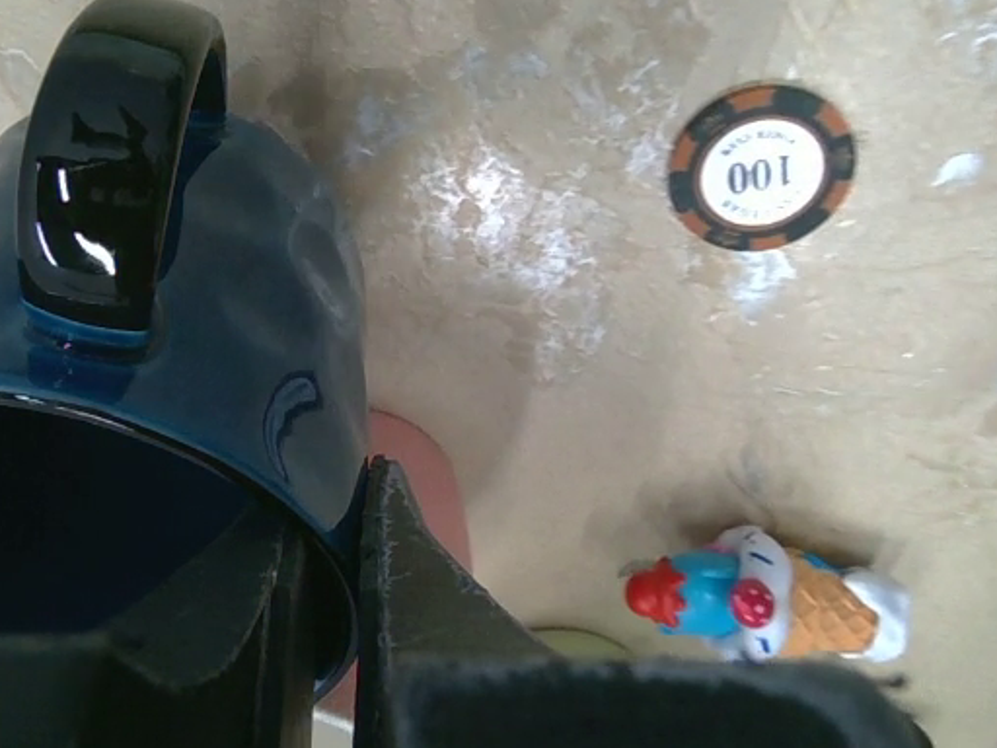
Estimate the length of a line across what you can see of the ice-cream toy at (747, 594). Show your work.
Physical size ≈ 7.4 cm
Edges: (657, 561), (902, 651)
Size in the image = sqrt((902 - 657)^2 + (651 - 561)^2) = 261 px
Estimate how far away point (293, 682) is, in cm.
8.2
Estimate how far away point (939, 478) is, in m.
0.229
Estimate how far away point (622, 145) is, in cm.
19.3
